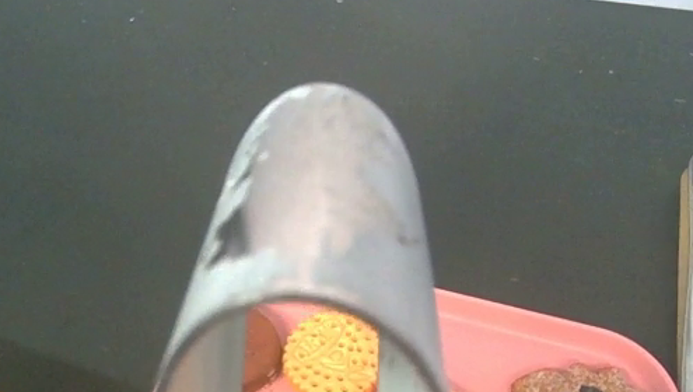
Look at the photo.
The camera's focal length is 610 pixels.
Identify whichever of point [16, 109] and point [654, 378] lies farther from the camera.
Point [16, 109]
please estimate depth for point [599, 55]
44.3 cm
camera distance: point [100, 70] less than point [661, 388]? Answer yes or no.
No
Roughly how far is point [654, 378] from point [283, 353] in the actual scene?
16.4 cm
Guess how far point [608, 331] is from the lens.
28.4 cm
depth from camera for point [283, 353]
27.9 cm
